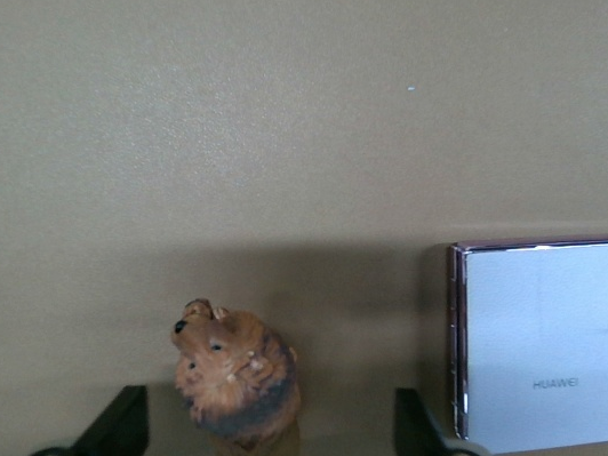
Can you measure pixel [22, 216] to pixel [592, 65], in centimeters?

24.4 cm

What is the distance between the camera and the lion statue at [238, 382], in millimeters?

120 mm

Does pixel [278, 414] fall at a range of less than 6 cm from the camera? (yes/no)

no

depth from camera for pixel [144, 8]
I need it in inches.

6.8 in

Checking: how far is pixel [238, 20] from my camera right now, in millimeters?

176 mm

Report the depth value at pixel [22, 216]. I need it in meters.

0.175 m

